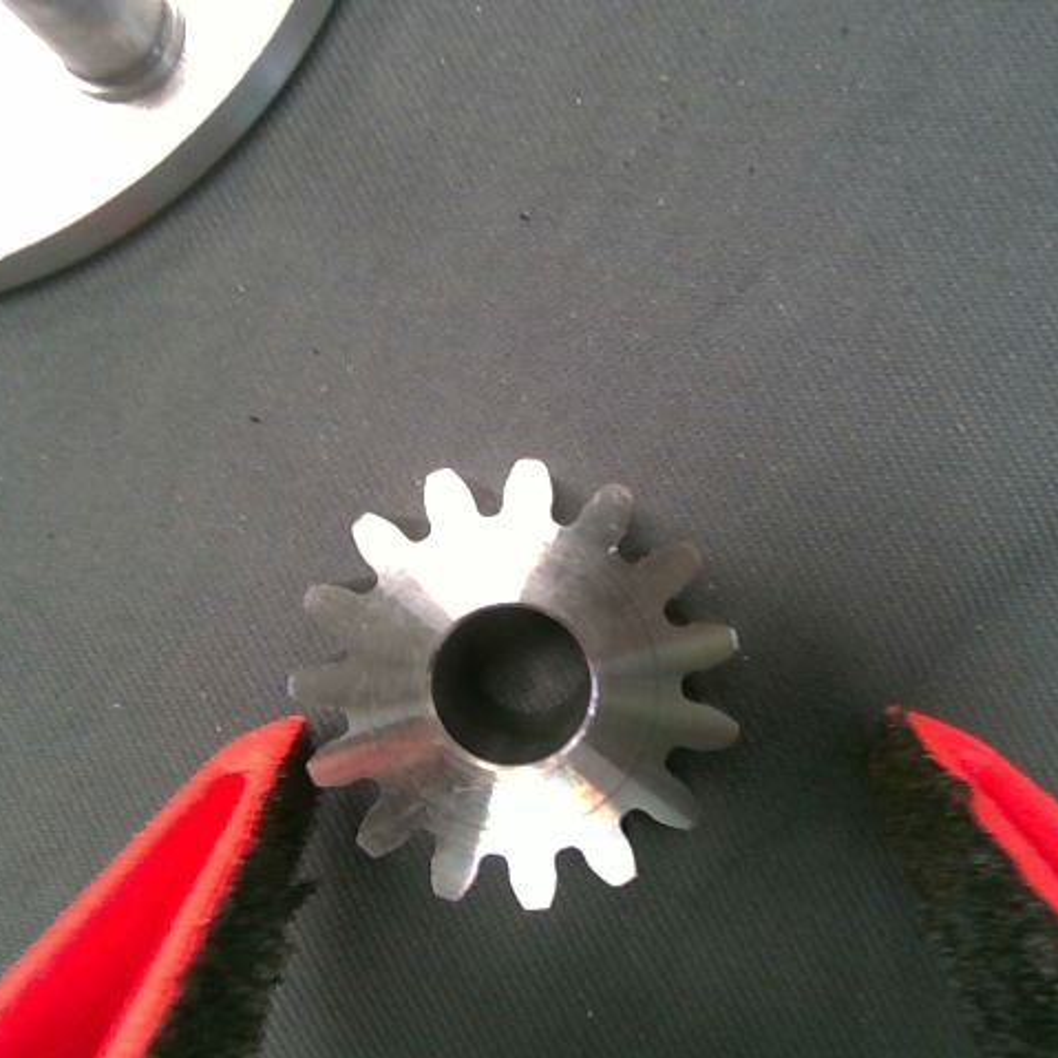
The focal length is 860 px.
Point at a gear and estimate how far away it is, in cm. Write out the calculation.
Position in the image: (522, 807)
Endpoints: (427, 829), (628, 493)
Apparent size = sqrt((628 - 427)^2 + (829 - 493)^2) = 392 px
Real size ≈ 4.0 cm
Depth = focal length * real size / apparent size = 860 * 4.0 / 392 = 8.8 cm
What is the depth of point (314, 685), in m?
0.091
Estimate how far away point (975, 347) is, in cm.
9.5
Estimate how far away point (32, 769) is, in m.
0.100
